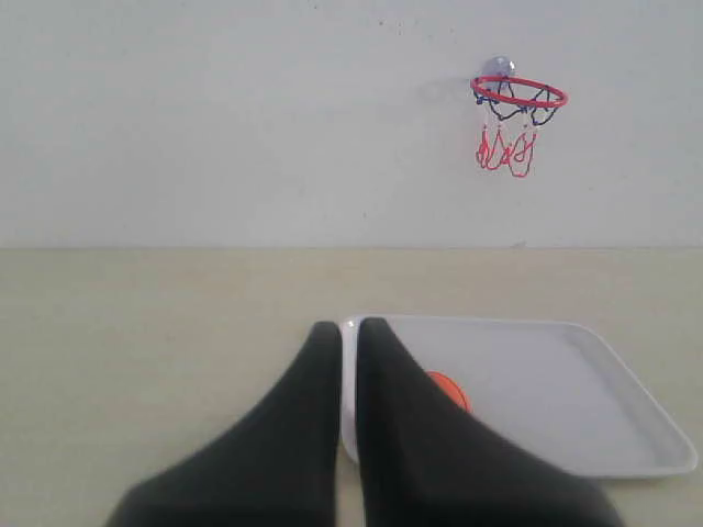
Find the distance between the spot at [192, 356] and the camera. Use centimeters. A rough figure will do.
~49 cm.
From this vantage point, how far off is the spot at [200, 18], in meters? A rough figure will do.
~0.57 m.
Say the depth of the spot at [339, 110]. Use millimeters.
~631 mm.
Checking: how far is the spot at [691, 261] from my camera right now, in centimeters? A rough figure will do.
~74 cm.
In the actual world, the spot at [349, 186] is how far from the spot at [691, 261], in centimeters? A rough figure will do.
~48 cm.
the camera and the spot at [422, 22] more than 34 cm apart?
Yep.
